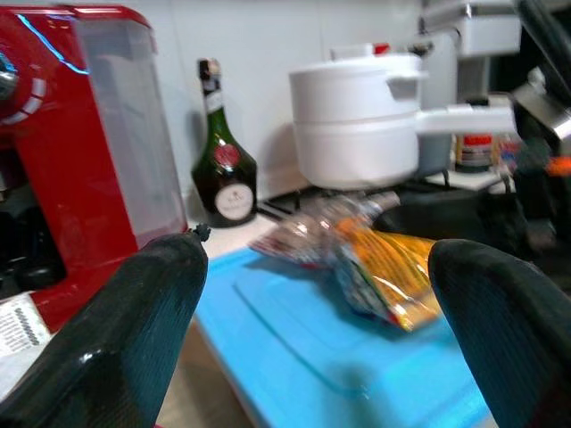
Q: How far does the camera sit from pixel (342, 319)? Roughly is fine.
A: The depth is 0.19 meters.
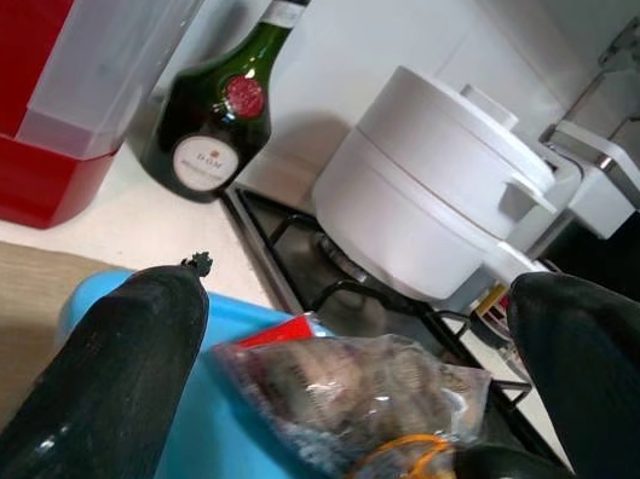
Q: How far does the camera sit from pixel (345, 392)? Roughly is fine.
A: The depth is 0.16 meters.
